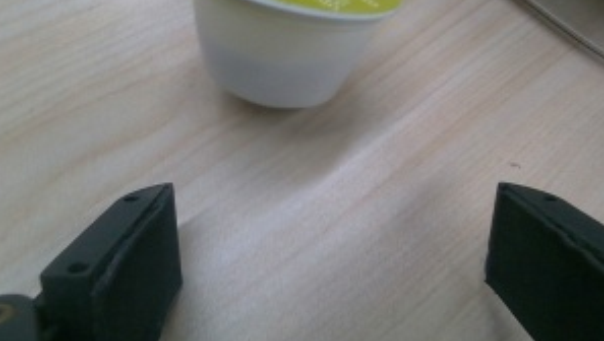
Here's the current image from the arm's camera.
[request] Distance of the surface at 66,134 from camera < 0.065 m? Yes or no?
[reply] no
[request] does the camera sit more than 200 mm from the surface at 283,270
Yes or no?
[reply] no
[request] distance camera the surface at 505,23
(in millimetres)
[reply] 156 mm
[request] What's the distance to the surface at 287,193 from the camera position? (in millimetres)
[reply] 119 mm
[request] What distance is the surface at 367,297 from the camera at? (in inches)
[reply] 4.3 in
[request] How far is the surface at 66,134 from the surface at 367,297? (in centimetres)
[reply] 9.1 cm
